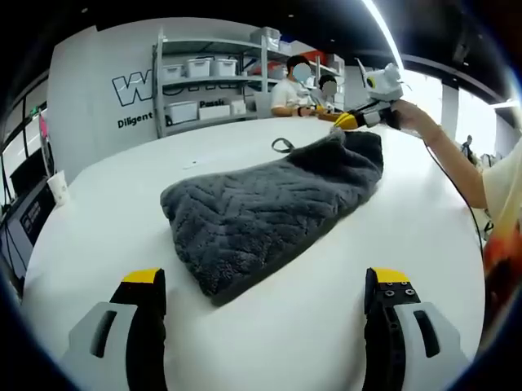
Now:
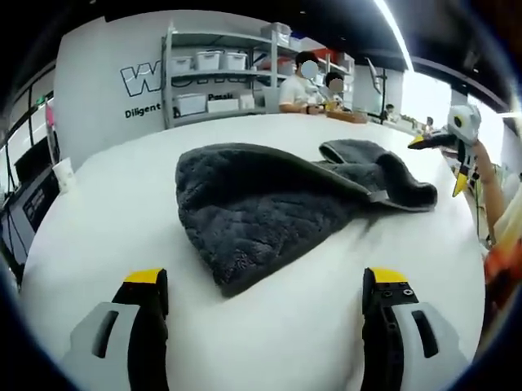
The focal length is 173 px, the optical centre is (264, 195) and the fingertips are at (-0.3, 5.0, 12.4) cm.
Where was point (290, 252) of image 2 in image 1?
[276, 258]
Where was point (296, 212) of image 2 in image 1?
[278, 218]
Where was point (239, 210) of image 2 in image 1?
[222, 224]
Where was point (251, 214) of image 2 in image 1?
[233, 226]
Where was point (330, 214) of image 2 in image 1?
[315, 215]
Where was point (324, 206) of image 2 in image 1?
[307, 208]
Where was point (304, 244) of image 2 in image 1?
[291, 249]
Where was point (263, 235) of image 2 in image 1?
[245, 244]
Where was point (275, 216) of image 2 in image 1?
[256, 224]
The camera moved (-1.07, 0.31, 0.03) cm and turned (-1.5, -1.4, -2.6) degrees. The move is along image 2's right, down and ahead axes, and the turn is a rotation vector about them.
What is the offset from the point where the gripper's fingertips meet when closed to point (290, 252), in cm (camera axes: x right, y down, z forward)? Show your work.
In image 1: (276, 258)
Lens distortion: too large to triangulate
Depth ≈ 14.1 cm
Right of the camera ≈ 2.2 cm
Down from the camera ≈ 4.8 cm
Offset = (right, down, depth) - fingertips = (2.2, 4.8, 14.1) - (-0.3, 5.0, 12.4) = (2.5, -0.2, 1.7) cm
Between the fingers? no
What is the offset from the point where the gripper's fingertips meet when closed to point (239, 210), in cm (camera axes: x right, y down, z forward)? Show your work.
In image 1: (222, 224)
Lens distortion: too large to triangulate
Depth ≈ 14.4 cm
Right of the camera = (x - centre x) × depth / focal length = (239 - 264) × 14.4 / 173 = -2.1 cm
Down from the camera = (y - centre y) × depth / focal length = (210 - 195) × 14.4 / 173 = 1.2 cm
Offset = (right, down, depth) - fingertips = (-2.1, 1.2, 14.4) - (-0.3, 5.0, 12.4) = (-1.8, -3.8, 2.0) cm
Between the fingers? no
